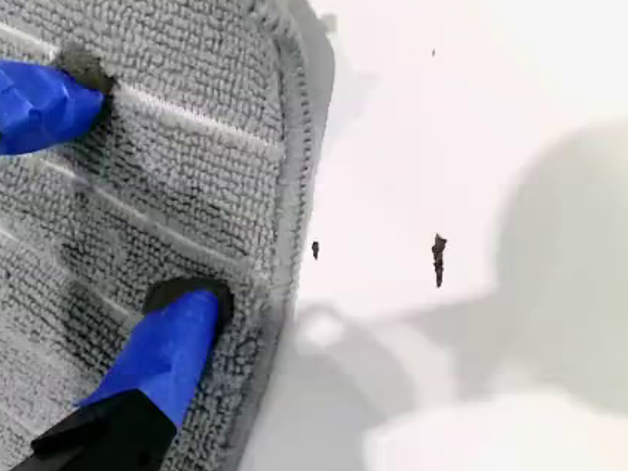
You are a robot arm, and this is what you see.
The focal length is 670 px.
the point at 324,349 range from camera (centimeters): 13.5
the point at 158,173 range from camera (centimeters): 13.7
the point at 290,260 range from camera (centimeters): 12.9
